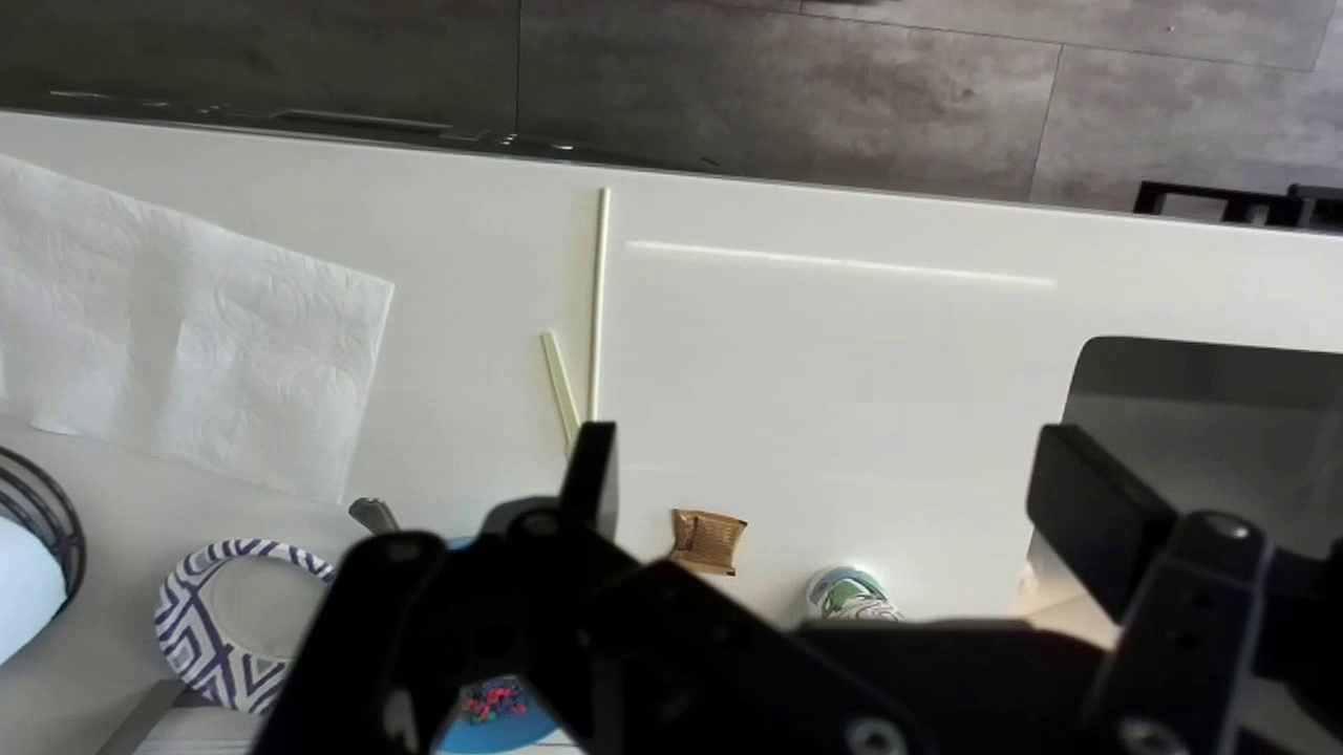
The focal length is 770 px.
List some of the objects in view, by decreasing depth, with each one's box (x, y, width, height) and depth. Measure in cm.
- brown wrapped snack: [668, 510, 79, 66], 59.5 cm
- patterned paper bowl: [154, 539, 180, 175], 57.7 cm
- black wire basket: [0, 446, 87, 164], 54.9 cm
- white paper towel: [0, 156, 393, 346], 52.5 cm

